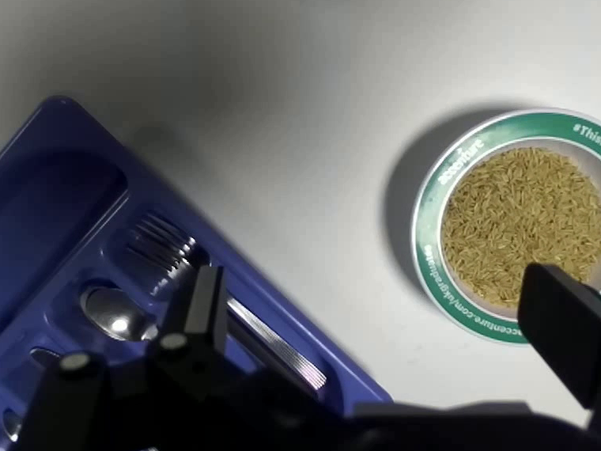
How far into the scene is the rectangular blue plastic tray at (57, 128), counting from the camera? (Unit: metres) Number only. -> 0.38
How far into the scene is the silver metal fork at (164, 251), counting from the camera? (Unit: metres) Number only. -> 0.42
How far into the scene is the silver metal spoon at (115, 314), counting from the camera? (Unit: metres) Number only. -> 0.42
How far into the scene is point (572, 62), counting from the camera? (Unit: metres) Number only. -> 0.41
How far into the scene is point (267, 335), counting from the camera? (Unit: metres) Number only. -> 0.44
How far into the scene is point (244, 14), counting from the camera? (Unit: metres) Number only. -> 0.40
